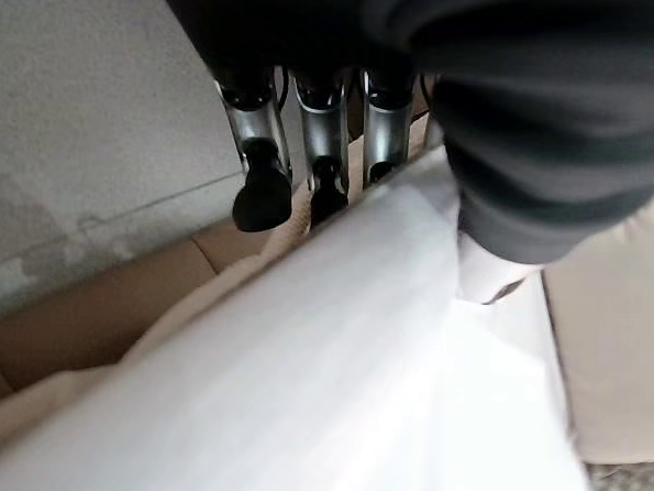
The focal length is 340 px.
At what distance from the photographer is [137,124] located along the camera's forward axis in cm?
61.5

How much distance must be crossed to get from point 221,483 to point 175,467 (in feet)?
0.044

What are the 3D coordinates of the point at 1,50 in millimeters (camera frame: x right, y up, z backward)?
(-451, 271, -500)

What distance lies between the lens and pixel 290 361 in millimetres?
108

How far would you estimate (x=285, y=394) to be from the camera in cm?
10.7

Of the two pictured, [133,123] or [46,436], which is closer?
[46,436]

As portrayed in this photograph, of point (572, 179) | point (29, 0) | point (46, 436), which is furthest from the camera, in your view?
point (29, 0)

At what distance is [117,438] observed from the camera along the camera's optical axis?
93mm

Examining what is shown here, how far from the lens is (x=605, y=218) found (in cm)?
8.7

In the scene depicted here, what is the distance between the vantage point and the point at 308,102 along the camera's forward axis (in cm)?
14.1

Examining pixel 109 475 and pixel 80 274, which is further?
pixel 80 274

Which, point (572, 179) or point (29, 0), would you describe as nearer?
point (572, 179)

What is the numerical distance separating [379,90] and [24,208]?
0.628 metres

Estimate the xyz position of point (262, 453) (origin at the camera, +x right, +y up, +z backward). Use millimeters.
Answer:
(-19, -62, -101)

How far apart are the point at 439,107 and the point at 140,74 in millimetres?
682

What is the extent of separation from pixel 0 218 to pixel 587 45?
695mm

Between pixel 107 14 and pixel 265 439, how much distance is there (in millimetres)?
709

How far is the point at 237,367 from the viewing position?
10.3 cm

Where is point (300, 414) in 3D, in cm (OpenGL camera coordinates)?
(-0.8, -5.4, -10.7)

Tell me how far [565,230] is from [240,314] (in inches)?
3.79

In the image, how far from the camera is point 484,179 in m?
0.075

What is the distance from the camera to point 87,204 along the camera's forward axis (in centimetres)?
58.5

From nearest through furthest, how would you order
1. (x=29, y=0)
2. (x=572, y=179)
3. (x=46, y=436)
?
(x=572, y=179) < (x=46, y=436) < (x=29, y=0)
